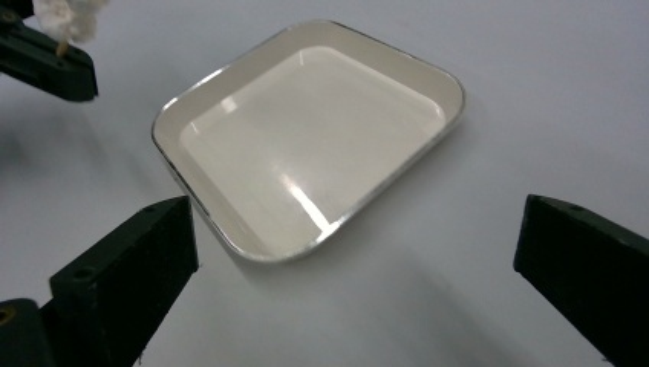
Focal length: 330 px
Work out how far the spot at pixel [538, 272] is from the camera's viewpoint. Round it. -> The spot at pixel [538, 272] sits about 0.08 meters away.
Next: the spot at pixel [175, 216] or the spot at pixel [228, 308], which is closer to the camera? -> The spot at pixel [175, 216], I think.
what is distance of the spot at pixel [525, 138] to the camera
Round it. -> It's 0.17 meters away.
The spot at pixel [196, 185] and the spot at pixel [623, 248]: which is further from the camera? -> The spot at pixel [196, 185] is the farther one.
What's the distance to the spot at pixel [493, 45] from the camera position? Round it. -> That's 0.22 meters.
